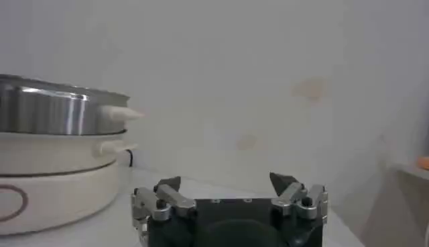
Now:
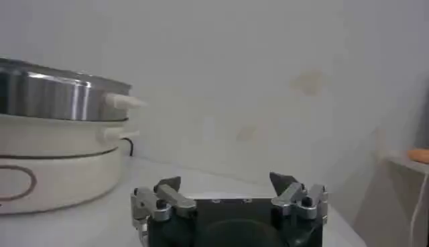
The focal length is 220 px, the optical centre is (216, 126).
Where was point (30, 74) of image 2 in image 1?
[23, 88]
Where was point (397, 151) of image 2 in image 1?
[405, 159]
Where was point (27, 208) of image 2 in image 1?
[19, 228]
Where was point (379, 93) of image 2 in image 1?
[385, 100]
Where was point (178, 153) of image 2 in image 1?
[179, 163]
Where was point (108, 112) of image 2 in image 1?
[104, 125]
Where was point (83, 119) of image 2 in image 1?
[79, 134]
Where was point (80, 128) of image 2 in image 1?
[76, 143]
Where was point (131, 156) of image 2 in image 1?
[130, 166]
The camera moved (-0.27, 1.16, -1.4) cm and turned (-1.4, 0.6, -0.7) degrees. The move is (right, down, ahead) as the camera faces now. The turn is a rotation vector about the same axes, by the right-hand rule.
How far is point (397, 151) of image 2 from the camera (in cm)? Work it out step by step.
Match in image 1: (405, 159)
Lens distortion: small
Without the rotation = (405, 159) rotated by (1.4, -0.6, 0.7) degrees = (400, 156)
Parallax in y = 156 - 151 = 5 px, too small to triangulate
Estimated depth ≈ 60.1 cm
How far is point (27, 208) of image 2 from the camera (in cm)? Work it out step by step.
Match in image 1: (19, 228)
Lens distortion: small
Without the rotation = (19, 228) rotated by (1.4, -0.6, 0.7) degrees = (16, 220)
Parallax in y = 220 - 208 = 12 px
Pixels from centre = 220 - 126 = 94 px
Depth = (focal length * move down - pixels from centre * move ahead) / parallax = (220 * 1.16 - 94 * (-1.4)) / 12 = (255.2 - (-131.6)) / 12 = 386.8 / 12 = 32.2 cm
